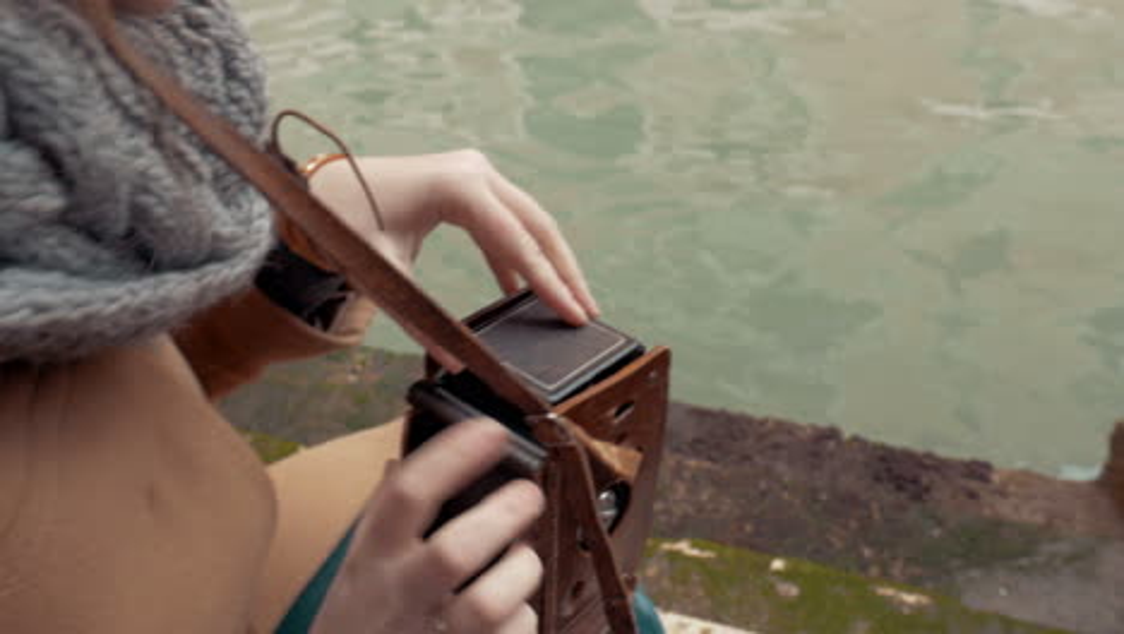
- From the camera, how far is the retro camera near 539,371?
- The retro camera near 539,371 sits about 66.2 centimetres away.
